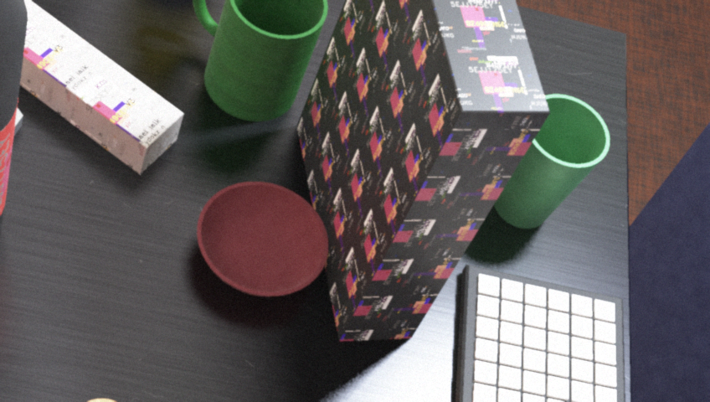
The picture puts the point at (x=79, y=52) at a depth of 1.124 m.
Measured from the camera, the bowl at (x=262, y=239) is 1.114 m away.
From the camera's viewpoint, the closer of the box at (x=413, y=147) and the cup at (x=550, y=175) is the box.
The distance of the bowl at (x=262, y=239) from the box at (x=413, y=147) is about 0.217 m.
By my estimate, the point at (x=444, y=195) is 0.935 m from the camera.
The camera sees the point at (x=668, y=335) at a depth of 1.430 m.
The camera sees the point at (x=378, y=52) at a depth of 0.995 m.
